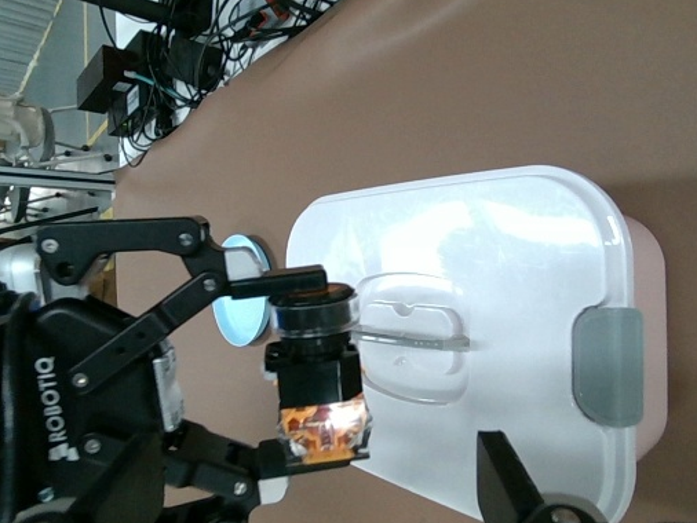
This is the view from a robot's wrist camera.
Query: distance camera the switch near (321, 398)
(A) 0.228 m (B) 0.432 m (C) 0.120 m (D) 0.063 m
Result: A
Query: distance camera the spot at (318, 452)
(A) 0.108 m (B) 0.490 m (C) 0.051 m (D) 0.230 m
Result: D
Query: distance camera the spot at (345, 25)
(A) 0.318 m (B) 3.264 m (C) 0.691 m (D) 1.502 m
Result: C
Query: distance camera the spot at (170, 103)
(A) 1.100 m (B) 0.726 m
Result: A
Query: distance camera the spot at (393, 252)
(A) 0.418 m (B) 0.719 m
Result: A
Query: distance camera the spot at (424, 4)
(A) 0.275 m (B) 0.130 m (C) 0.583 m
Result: C
